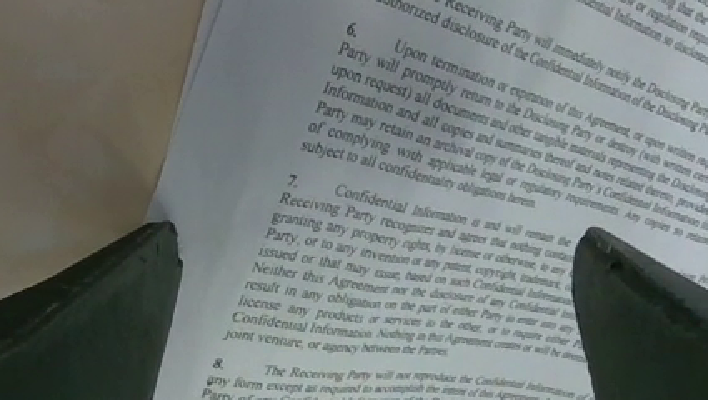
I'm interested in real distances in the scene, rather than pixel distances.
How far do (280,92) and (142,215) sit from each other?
38mm

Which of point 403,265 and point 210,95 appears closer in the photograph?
point 210,95

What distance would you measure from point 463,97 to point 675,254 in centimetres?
10.0

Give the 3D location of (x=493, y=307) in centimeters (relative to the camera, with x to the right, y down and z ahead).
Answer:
(3.8, 2.9, 19.9)

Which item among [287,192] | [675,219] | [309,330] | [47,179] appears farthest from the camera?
[675,219]

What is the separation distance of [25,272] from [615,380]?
0.369 feet

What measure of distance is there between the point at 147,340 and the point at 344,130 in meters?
0.058

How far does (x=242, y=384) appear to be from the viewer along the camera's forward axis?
0.584 ft

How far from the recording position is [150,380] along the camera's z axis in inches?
5.39

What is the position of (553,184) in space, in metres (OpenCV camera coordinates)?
(0.052, -0.004, 0.187)

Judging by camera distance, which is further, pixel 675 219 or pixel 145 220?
pixel 675 219

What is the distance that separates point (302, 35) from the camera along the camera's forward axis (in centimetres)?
14.2

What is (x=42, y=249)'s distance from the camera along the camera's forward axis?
143mm

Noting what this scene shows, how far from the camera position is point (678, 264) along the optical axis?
0.222 meters

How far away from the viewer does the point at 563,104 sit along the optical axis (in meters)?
0.176

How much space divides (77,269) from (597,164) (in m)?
0.132

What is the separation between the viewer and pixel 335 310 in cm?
17.8

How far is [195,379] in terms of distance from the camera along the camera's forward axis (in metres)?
0.172

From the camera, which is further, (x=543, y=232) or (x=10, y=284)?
(x=543, y=232)

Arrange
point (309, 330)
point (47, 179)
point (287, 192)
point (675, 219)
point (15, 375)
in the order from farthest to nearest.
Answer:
point (675, 219) > point (309, 330) > point (287, 192) > point (47, 179) > point (15, 375)

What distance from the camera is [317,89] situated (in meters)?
0.149

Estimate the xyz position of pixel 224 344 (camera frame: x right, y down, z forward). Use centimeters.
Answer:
(-3.0, 3.3, 17.0)

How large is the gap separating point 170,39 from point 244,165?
31 millimetres
